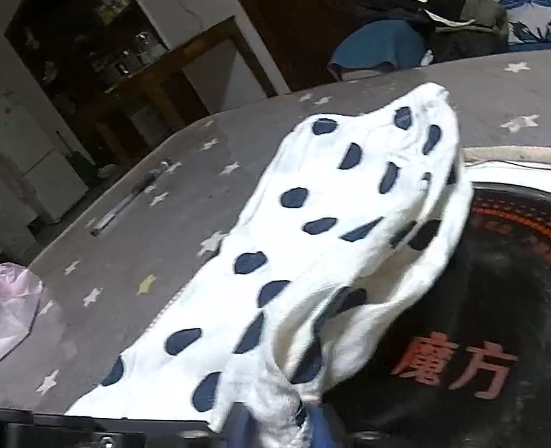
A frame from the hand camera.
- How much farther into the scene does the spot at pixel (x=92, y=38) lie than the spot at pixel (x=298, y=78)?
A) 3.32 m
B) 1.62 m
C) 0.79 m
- C
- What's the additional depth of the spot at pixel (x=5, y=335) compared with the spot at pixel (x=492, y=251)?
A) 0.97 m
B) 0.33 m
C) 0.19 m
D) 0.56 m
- C
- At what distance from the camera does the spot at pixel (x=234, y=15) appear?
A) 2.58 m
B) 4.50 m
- A
